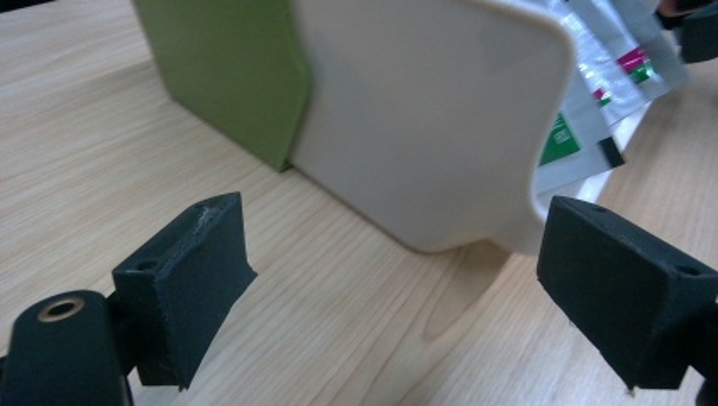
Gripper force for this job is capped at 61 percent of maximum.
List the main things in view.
A pale off-white container, a green flat-sided item, some shiny packets and dark gripper jaws are in view over a wooden-looking surface.
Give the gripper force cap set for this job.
The gripper force is capped at 61 percent of maximum.
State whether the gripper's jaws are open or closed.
The gripper's jaws are open, with a gap between them.
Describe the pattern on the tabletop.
Light wood grain
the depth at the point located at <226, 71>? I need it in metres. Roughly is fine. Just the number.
0.18
